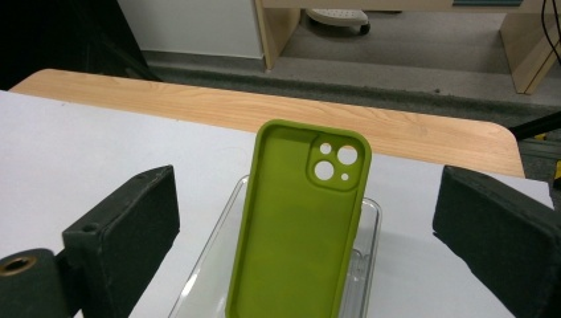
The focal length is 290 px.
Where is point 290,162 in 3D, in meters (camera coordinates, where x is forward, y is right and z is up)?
(0.197, 0.007, -0.003)

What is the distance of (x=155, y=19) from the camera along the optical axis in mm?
1525

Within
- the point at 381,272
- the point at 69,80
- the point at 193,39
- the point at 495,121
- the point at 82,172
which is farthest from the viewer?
the point at 193,39

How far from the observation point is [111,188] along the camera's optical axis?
0.32m

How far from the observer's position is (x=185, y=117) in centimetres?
41.6

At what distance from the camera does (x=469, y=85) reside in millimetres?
1318

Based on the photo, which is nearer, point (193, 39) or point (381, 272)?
point (381, 272)

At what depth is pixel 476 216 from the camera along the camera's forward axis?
0.253ft

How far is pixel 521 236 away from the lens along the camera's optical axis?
0.213 feet

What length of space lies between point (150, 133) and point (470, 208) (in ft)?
1.20

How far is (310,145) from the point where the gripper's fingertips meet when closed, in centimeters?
8.5

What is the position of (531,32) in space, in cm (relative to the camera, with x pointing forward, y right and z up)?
(121.7, 107.1, 53.6)

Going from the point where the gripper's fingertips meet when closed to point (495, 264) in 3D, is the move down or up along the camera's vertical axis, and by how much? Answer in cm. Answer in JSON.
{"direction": "down", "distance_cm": 2.0}

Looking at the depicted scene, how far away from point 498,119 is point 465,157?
3.625ft

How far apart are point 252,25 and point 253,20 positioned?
0.092 ft

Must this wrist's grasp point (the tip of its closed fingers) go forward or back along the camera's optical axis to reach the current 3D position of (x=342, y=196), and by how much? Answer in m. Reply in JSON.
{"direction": "forward", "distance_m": 0.076}

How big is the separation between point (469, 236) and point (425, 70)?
1572 millimetres

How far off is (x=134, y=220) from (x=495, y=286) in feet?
0.30

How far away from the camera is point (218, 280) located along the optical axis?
9.28 inches

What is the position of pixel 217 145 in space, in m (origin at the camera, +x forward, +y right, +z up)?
(0.340, -0.073, 0.016)

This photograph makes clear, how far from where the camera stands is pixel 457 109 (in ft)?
4.04

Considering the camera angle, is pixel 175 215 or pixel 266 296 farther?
pixel 266 296

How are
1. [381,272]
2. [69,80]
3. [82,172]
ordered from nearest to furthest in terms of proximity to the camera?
1. [381,272]
2. [82,172]
3. [69,80]

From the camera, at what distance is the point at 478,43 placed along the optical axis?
1.53 meters

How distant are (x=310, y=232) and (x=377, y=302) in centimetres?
7.9

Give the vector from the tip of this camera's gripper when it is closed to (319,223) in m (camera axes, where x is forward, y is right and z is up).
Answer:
(0.079, 0.018, -0.036)

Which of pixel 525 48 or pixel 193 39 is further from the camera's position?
pixel 193 39
